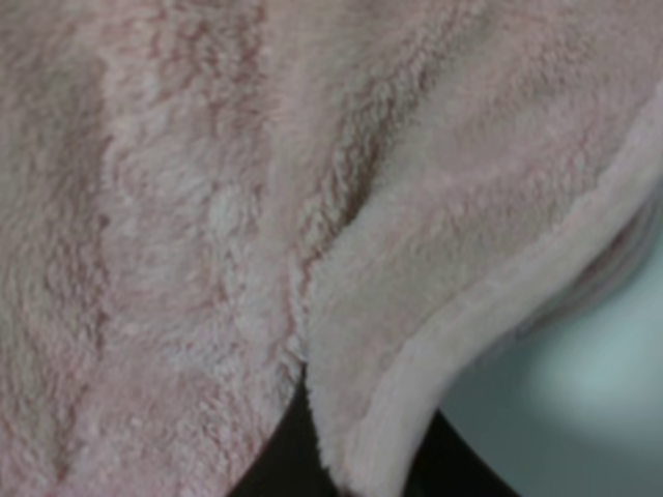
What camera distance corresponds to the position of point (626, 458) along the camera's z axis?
14.4 cm

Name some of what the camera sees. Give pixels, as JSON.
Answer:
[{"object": "stitched hem", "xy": [488, 311]}]
